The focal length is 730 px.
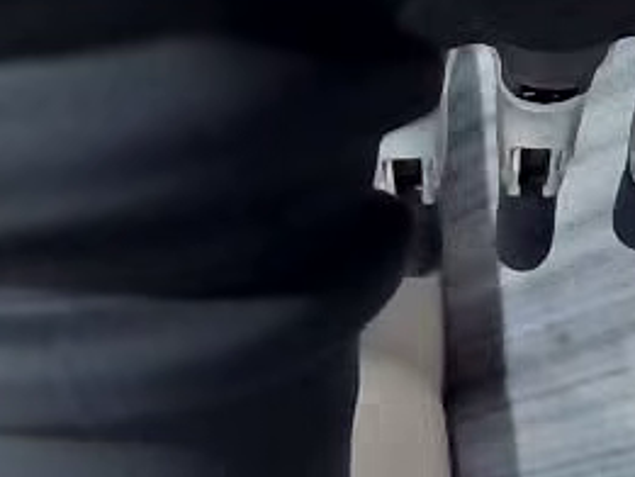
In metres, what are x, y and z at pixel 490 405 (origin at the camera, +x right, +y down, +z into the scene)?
(0.158, 0.151, 0.653)

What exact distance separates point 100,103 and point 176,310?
1.4 cm

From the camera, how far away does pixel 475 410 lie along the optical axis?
66.2cm

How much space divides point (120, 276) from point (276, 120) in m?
0.015

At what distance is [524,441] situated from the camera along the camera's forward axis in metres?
0.611

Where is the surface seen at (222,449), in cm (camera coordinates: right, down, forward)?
(-0.7, 1.6, 5.6)

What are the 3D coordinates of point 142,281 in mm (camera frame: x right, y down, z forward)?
(-11, 3, 52)

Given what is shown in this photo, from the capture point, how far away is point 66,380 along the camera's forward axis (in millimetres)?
52

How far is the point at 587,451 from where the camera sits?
564 mm

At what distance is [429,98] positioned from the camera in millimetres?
62

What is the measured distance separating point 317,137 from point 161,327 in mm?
17

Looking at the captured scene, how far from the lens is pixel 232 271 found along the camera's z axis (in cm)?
5.3

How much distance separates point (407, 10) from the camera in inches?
2.17

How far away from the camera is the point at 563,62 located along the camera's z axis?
125 mm

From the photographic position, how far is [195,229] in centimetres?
5.1
